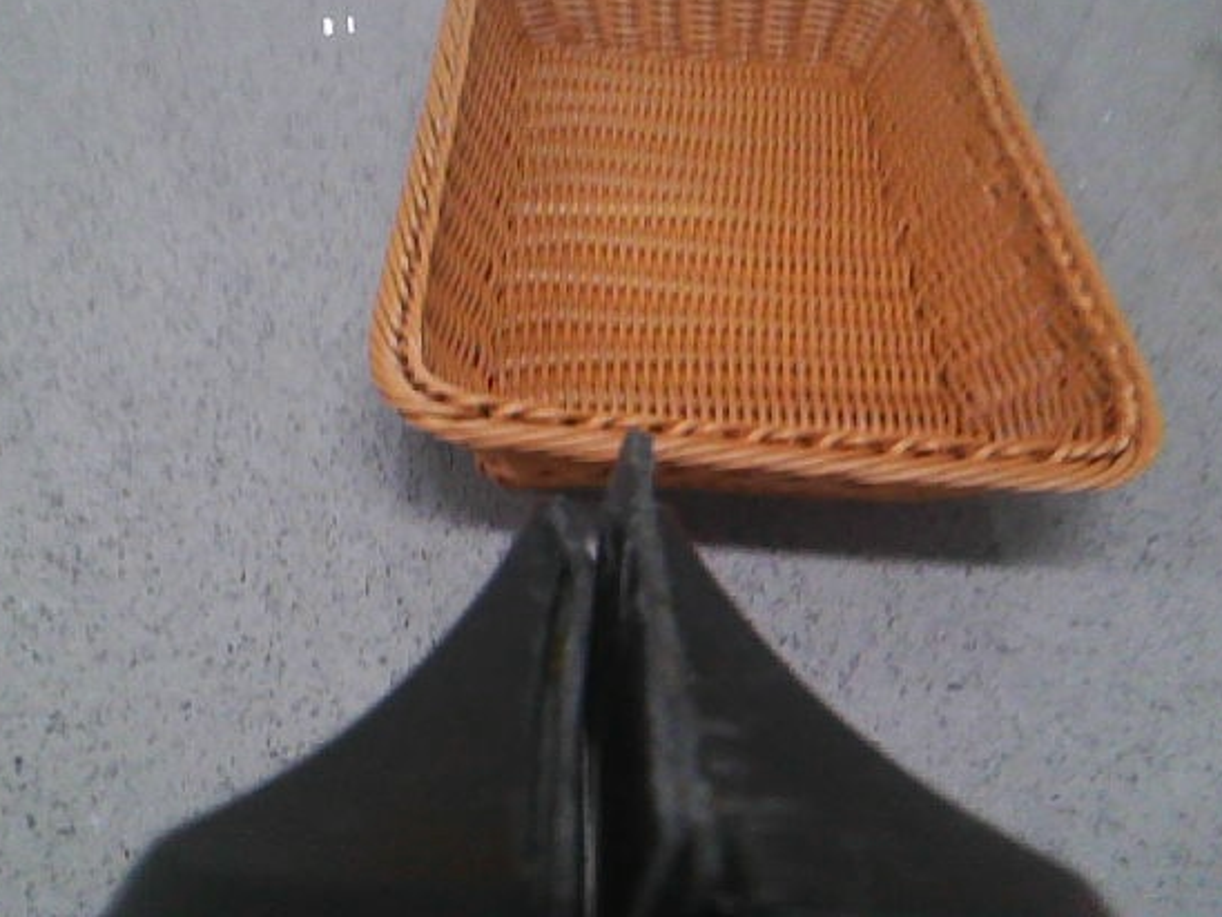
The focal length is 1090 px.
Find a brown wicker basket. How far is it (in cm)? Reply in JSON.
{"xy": [734, 208], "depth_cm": 47.3}
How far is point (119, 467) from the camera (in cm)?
36.4
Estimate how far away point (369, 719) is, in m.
0.07
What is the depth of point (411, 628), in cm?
33.4
